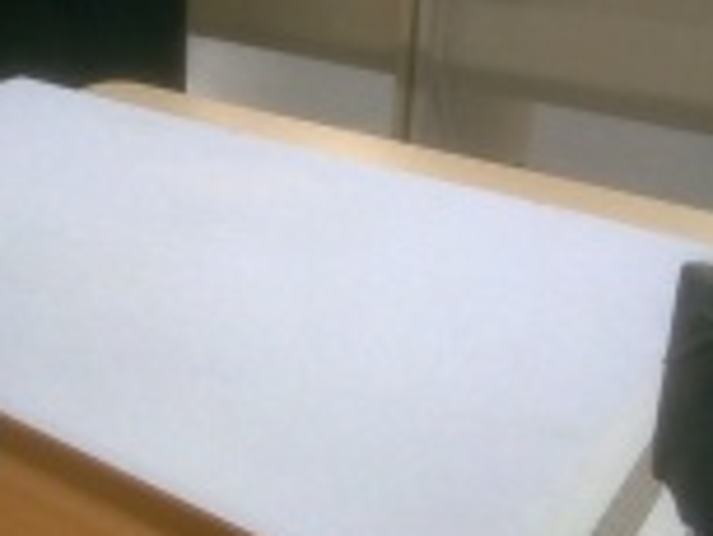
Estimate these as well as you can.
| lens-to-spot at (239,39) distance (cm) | 196.9 |
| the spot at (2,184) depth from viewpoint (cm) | 52.7 |
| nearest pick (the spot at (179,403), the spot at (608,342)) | spot at (179,403) |
